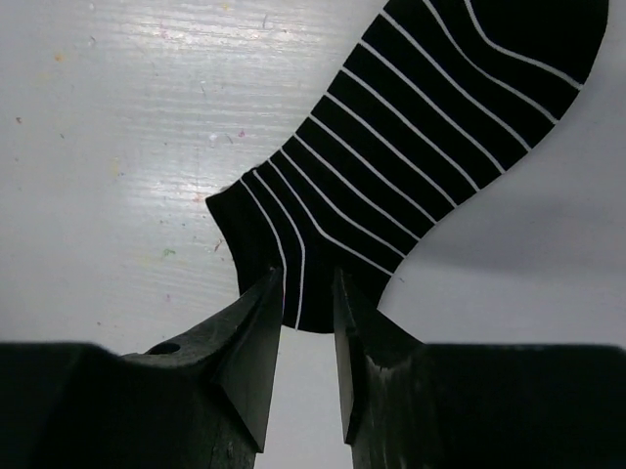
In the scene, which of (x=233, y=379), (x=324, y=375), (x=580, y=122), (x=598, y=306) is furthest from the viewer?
(x=324, y=375)

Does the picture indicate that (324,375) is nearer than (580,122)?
No

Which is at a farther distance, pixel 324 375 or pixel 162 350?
pixel 324 375

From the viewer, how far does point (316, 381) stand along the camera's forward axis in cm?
22.7

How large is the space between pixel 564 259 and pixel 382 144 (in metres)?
0.10

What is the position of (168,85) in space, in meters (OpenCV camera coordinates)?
(-0.071, -0.069, 0.178)

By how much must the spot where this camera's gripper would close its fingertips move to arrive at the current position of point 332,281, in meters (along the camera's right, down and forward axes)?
(0.011, 0.007, 0.046)

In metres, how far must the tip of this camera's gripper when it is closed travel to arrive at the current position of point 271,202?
0.06

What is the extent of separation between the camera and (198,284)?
0.22 m

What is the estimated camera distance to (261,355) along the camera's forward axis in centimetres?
10.3

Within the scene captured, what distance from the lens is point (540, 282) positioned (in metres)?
0.18

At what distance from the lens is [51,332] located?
0.827 ft

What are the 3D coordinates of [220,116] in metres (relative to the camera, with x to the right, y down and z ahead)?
(-0.047, -0.054, 0.179)

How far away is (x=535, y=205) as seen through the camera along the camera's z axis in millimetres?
169

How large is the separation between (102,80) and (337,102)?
11.5cm

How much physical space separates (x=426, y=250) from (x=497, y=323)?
0.05 m

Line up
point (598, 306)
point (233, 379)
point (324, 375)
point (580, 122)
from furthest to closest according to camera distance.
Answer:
point (324, 375) → point (598, 306) → point (580, 122) → point (233, 379)

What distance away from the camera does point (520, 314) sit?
0.619ft

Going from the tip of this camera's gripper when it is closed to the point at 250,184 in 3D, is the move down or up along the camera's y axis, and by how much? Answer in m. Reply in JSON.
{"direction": "up", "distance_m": 0.042}

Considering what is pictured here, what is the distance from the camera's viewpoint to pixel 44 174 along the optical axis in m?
0.21

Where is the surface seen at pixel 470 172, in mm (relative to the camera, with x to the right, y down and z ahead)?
(65, -26, 167)

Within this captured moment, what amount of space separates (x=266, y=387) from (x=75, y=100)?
172mm

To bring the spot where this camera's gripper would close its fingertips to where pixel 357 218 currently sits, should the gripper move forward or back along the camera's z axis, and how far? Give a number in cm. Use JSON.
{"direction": "forward", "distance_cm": 3.4}

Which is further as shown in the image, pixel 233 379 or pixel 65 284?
pixel 65 284

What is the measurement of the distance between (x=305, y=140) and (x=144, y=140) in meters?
0.08

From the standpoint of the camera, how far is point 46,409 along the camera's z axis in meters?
0.03

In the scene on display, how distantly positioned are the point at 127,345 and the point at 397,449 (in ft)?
0.80
